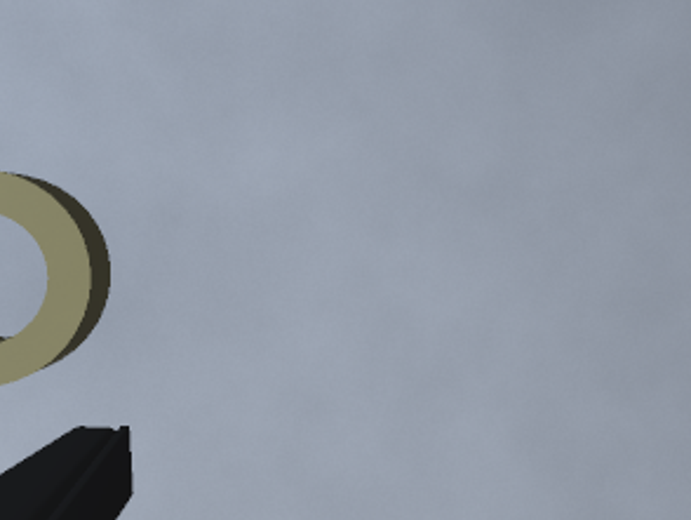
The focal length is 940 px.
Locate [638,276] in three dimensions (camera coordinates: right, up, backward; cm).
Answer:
(8.1, -0.5, -25.2)

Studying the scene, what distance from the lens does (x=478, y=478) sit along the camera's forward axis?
0.25 meters

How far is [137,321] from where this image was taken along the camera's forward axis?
0.25 meters

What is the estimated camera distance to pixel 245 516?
25.5 cm

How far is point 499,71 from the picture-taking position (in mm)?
250

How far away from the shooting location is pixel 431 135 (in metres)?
0.25

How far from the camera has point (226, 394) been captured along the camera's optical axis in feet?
0.83

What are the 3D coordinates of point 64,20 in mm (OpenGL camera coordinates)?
(-72, 62, -250)

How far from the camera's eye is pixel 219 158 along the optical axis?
0.25 m

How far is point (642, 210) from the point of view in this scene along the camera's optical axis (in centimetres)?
25.1

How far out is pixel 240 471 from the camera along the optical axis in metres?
0.25
